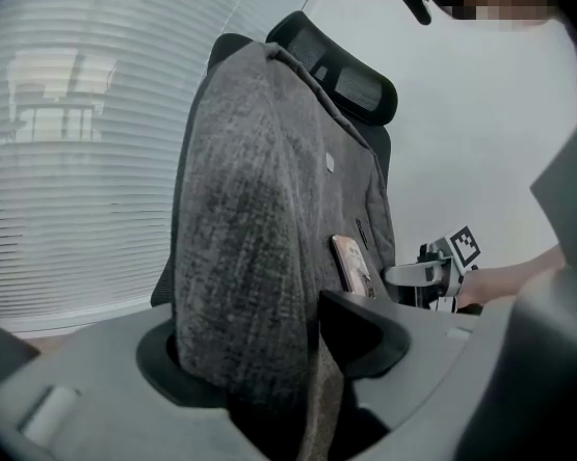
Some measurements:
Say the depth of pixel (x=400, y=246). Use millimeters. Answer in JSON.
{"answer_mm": 462}
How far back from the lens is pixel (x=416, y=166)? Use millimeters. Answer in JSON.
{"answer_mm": 397}
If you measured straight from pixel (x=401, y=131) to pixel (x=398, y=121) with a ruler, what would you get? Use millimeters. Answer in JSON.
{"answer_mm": 35}
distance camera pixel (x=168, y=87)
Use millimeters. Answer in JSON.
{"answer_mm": 168}
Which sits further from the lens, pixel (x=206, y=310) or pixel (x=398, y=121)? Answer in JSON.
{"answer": "pixel (x=398, y=121)"}
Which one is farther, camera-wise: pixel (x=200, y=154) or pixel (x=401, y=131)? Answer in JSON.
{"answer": "pixel (x=401, y=131)"}
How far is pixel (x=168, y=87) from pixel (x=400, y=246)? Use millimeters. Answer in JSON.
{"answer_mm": 720}
